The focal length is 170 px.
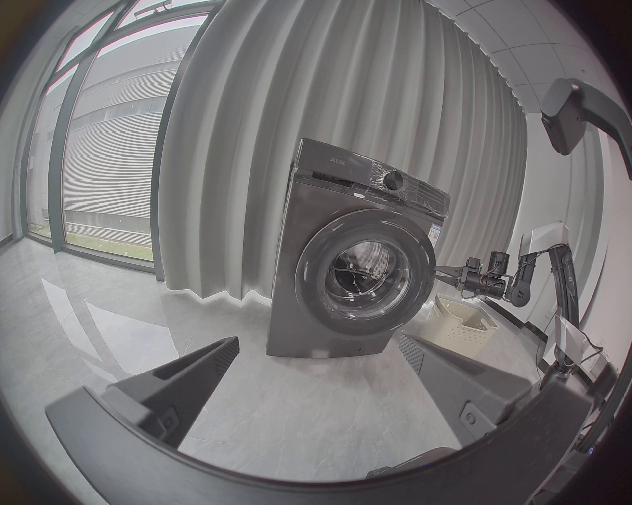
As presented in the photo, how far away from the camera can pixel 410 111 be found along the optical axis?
75.1 cm

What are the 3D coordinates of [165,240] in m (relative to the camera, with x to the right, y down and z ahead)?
(-0.807, -0.065, 0.736)

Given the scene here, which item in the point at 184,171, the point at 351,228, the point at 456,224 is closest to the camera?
the point at 351,228

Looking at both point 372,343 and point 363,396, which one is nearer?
point 363,396

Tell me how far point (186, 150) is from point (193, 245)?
0.486 meters

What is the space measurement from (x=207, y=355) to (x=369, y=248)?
1.883 feet

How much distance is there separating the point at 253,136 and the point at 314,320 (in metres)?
0.821

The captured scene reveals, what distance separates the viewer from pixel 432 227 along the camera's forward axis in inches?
22.14

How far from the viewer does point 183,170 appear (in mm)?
663

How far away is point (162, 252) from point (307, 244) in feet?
2.821

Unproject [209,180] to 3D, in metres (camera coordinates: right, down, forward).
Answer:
(-0.499, -0.338, 0.688)

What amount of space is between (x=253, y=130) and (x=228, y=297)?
94.1cm

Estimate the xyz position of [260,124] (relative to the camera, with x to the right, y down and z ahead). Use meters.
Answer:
(-0.252, -0.580, 0.645)

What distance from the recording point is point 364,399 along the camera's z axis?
0.552m

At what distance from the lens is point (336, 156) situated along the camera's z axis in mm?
428

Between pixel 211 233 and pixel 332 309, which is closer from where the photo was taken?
pixel 332 309

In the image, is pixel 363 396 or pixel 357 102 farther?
pixel 357 102

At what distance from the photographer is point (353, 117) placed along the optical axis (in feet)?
2.510

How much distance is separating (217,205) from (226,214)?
65mm

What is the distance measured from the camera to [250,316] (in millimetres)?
886

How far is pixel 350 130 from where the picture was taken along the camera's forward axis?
2.610ft

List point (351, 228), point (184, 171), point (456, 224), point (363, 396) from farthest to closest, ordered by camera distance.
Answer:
point (456, 224), point (184, 171), point (363, 396), point (351, 228)

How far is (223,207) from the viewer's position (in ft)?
2.588
